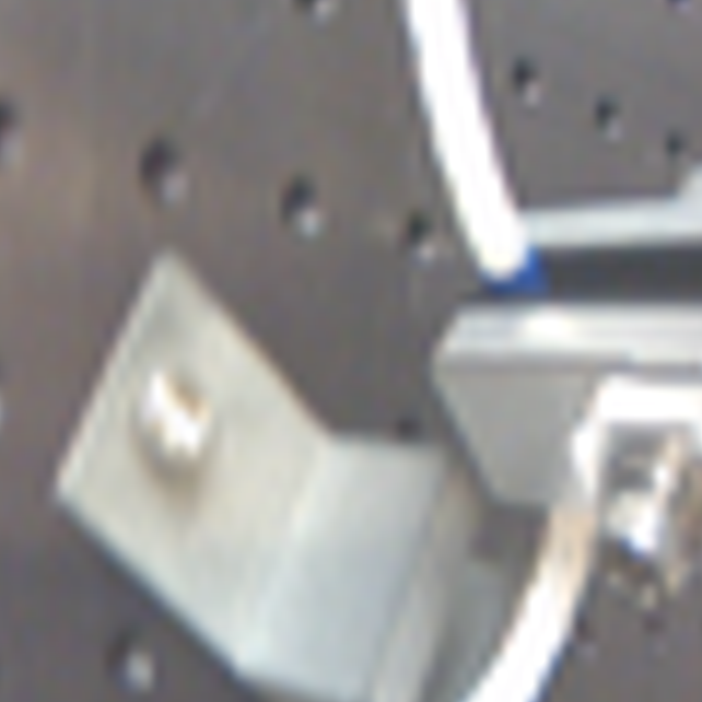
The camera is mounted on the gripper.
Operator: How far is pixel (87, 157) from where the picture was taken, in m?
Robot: roughly 0.154 meters
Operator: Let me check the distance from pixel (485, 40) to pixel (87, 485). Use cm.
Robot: roughly 9.4 centimeters
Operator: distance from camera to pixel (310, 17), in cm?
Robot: roughly 17.9 centimeters
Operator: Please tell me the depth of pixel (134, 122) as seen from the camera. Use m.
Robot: roughly 0.158 meters
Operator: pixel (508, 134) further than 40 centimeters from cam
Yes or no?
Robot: no
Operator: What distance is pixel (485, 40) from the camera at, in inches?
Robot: roughly 8.1 inches
